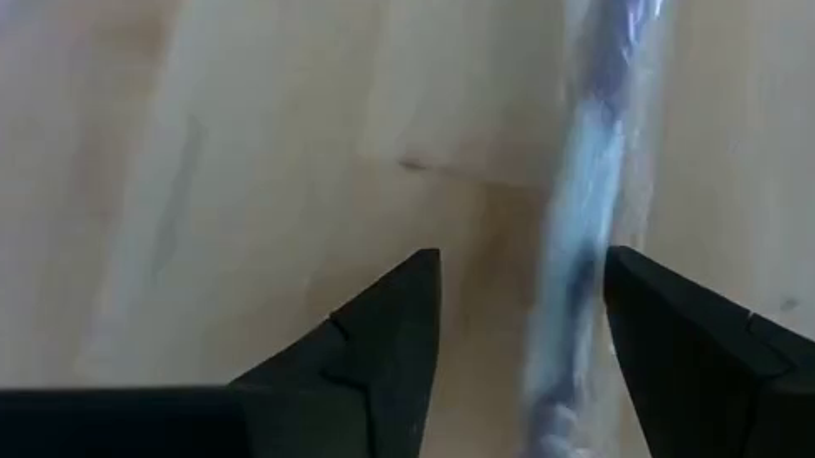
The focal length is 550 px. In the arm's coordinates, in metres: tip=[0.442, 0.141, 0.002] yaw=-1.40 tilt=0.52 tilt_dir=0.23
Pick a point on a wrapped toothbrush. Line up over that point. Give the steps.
Wrapped toothbrush: pixel (595, 204)
Going straight down, the gripper lands at: (533, 275)
Gap right in the image ~ 0.013 m
Gap up in the image ~ 0.014 m
Image right, in the arm's axes = (cos(yaw), sin(yaw)) = (cos(-1.40), sin(-1.40)) = (0.170, -0.985)
Image up, in the arm's axes = (-sin(yaw), cos(yaw)) = (0.985, 0.170)
Move = gap right * image right + gap up * image up = 0.013 * (0.170, -0.985) + 0.014 * (0.985, 0.170) = (0.016, -0.010) m
Goal = tip + move = (0.442, 0.141) + (0.016, -0.010) = (0.458, 0.131) m
Length of the move = sqrt(0.016**2 + (-0.010)**2) = 0.019 m
Lined up before moving (within 0.02 m)? 0.019 < 0.02, so yes
